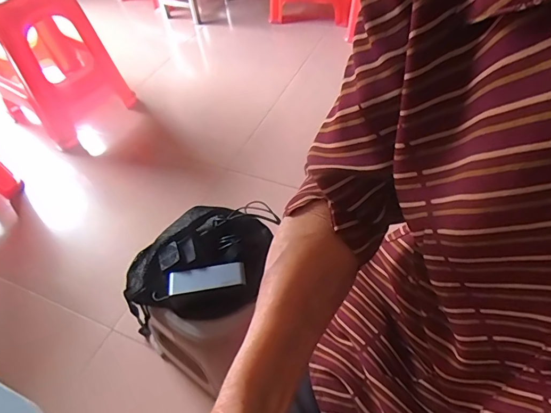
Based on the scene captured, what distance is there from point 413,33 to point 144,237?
158.7 centimetres

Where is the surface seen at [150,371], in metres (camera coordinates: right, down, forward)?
(-0.345, 0.457, 1.138)

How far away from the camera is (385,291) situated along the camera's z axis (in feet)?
1.326

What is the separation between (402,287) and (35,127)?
205.9 cm

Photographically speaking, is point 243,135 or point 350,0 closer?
point 350,0

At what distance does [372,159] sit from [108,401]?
42.60 inches

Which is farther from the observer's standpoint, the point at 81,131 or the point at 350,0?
the point at 350,0

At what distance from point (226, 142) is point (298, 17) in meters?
0.687

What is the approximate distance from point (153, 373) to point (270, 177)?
711 mm

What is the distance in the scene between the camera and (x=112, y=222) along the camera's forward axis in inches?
65.59

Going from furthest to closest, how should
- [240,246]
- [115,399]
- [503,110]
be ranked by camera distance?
[115,399], [240,246], [503,110]

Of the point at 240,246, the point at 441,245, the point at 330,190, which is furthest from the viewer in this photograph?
the point at 240,246

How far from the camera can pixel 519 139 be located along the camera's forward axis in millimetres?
179

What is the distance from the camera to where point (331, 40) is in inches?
72.85

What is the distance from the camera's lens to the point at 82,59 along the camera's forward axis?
5.779 ft

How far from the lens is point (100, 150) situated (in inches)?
65.03

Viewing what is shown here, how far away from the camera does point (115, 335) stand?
1060 mm

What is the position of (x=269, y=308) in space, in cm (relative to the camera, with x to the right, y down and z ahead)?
(-0.4, 6.3, 25.3)

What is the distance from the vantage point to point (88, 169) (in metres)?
1.672

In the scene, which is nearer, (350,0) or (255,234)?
(255,234)

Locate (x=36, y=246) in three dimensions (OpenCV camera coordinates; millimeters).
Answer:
(-887, 148, 1534)

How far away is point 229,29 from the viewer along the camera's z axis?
7.145ft

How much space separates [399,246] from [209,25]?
6.481 feet
